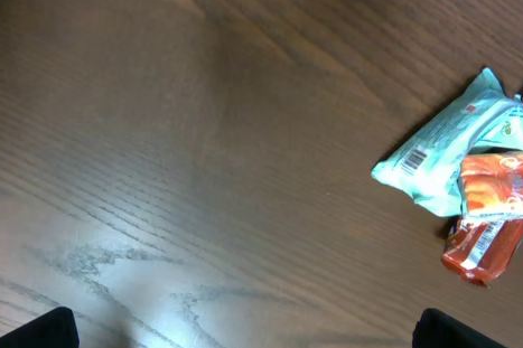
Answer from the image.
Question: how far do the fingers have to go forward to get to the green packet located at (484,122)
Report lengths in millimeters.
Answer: 191

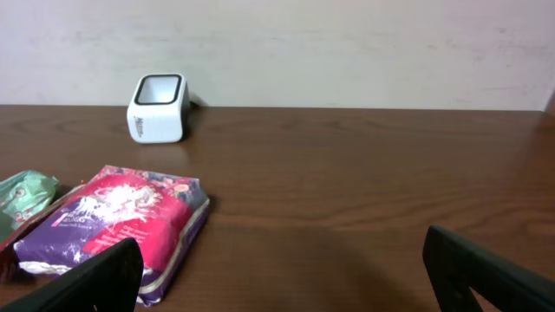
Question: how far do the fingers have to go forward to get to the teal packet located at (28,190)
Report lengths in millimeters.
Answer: 192

